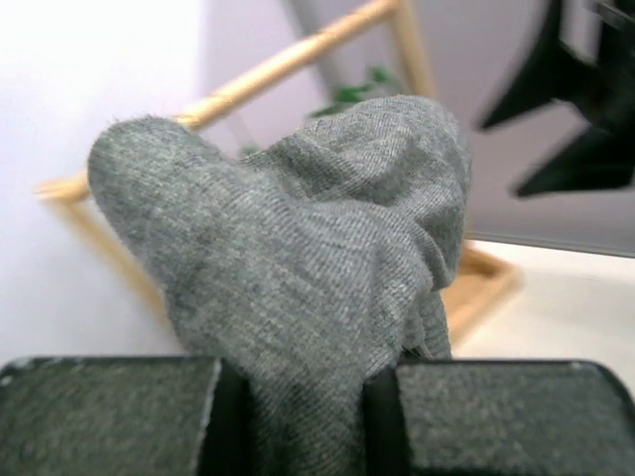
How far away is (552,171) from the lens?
11.18 inches

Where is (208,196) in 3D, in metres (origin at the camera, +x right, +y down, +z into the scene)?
(-0.022, -0.008, 0.078)

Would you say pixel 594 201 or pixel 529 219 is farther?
pixel 529 219

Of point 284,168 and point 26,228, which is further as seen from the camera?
point 26,228

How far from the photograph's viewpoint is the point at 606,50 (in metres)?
0.255

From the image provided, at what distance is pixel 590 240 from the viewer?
80.5cm

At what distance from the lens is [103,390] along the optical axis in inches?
1.32

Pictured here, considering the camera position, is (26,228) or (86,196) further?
(26,228)

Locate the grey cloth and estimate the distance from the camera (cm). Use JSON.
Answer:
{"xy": [308, 248], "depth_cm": 7.5}

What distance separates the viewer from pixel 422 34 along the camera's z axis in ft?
2.447

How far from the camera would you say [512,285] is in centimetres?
74.9

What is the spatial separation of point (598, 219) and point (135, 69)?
91.7 centimetres

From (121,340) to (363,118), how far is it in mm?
712

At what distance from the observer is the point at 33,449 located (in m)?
0.031

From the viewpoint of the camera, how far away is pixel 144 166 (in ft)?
0.265

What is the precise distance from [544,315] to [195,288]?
2.483 ft

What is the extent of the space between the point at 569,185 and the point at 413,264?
26.9 centimetres

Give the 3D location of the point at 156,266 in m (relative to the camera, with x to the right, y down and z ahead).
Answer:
(-0.033, 0.006, 0.080)
